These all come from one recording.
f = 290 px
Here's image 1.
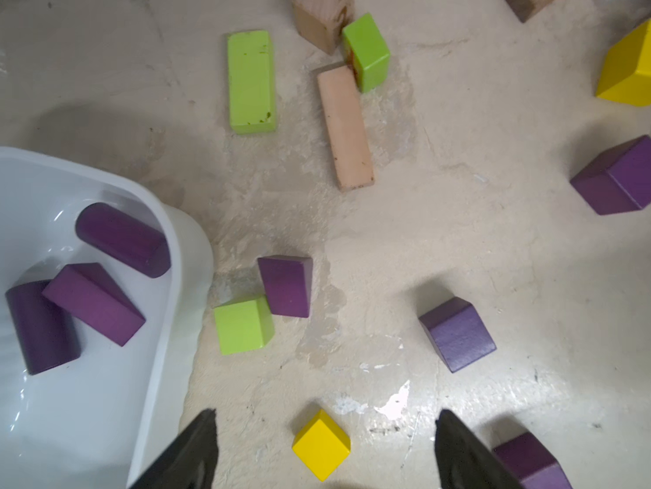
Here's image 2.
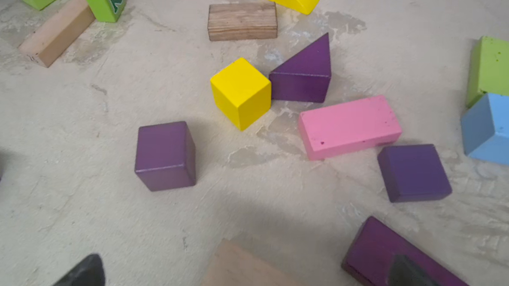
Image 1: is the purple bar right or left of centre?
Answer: left
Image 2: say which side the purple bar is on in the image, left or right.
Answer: right
